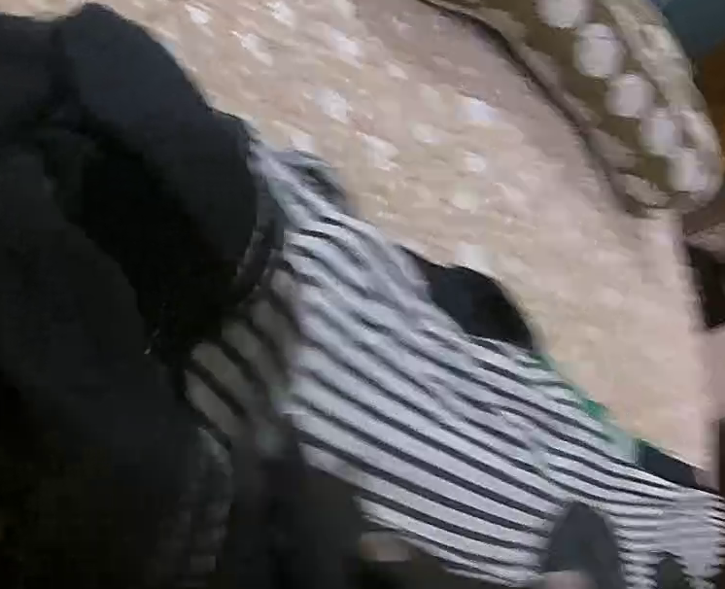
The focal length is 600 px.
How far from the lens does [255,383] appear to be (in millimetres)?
109

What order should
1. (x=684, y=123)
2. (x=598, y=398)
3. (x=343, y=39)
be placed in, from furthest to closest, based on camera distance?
(x=684, y=123) → (x=598, y=398) → (x=343, y=39)

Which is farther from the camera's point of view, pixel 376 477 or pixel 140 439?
pixel 376 477

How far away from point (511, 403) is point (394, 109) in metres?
0.12

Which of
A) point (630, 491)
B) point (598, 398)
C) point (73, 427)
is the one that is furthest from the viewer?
point (598, 398)

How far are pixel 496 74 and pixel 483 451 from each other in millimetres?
243

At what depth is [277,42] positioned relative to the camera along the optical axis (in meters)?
0.19

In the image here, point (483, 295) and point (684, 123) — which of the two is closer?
point (483, 295)

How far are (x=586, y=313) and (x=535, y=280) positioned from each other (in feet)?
0.22

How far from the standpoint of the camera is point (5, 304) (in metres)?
0.07

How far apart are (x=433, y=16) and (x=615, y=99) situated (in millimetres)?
145

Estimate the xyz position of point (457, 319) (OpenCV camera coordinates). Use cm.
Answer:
(3.0, 0.8, 18.7)

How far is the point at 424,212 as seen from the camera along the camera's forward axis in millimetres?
225

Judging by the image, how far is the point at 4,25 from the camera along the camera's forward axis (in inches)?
3.24

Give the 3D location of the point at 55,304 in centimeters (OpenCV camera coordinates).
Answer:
(-4.1, 0.2, 7.4)

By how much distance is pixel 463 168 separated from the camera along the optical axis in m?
0.26

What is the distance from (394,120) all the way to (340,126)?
0.04 metres

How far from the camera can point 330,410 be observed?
0.418ft

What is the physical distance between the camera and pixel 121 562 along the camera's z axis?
0.07 m

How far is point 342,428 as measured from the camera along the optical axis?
0.424ft

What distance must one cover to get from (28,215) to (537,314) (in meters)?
0.23

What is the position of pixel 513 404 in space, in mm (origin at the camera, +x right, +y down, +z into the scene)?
(52, 36, 193)

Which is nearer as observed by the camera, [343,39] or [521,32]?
[343,39]
